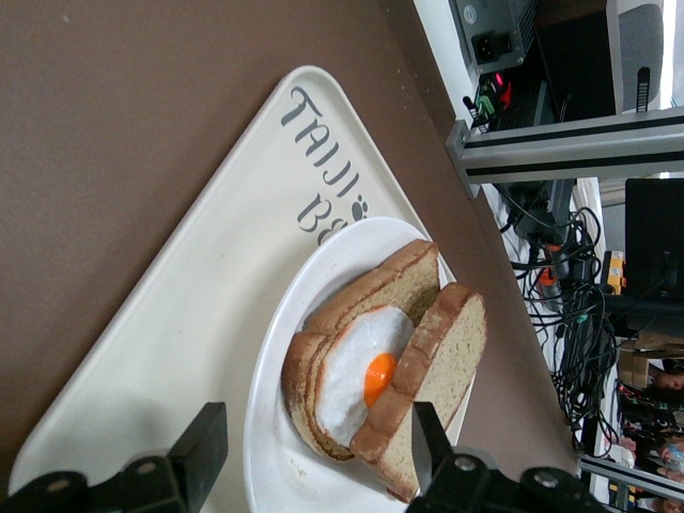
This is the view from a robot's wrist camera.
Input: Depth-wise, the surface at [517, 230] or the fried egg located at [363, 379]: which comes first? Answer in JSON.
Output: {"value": "fried egg located at [363, 379]"}
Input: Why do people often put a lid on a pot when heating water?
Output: A lid keeps heat in, so the water boils sooner.
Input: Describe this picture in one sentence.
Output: A white plate holding slices of bread and a fried egg sits partly on a cream tray on a brown surface, with black gripper fingers at the bottom edge and tangled cables off to the right.
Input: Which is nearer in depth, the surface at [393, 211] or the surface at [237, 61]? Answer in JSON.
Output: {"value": "surface at [237, 61]"}
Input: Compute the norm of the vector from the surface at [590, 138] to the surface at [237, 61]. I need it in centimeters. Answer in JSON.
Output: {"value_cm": 30.4}
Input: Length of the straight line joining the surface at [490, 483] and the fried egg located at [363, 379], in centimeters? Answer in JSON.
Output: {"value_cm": 14.8}
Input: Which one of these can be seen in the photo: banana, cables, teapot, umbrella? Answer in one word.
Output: Cables
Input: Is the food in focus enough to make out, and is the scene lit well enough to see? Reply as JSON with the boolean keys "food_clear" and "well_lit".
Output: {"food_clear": true, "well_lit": true}
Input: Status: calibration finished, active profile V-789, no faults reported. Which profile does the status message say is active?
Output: The active profile is V-789.
